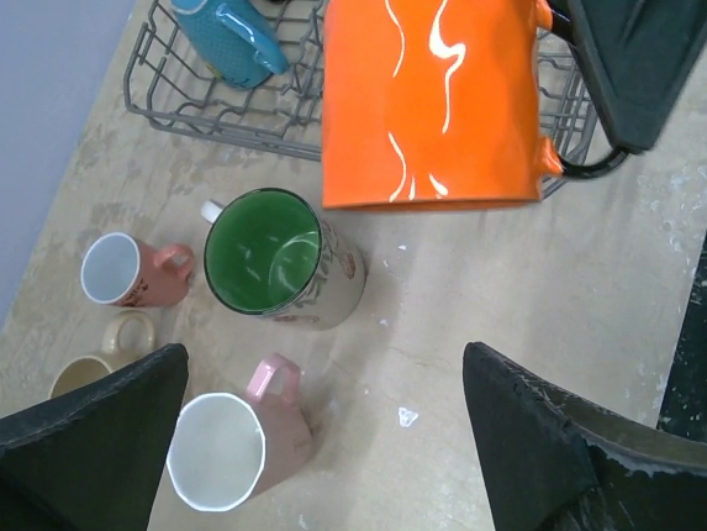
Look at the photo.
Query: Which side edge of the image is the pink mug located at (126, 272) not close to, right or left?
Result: Right
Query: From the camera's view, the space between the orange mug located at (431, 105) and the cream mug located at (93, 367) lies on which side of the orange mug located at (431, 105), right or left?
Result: Left
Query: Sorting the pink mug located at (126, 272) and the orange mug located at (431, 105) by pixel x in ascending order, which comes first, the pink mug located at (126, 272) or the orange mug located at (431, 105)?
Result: The pink mug
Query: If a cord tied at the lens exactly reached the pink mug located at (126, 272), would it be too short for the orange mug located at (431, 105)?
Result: No
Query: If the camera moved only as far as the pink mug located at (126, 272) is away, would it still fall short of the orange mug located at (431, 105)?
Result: No
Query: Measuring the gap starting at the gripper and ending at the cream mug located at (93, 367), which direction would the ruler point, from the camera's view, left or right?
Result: Left
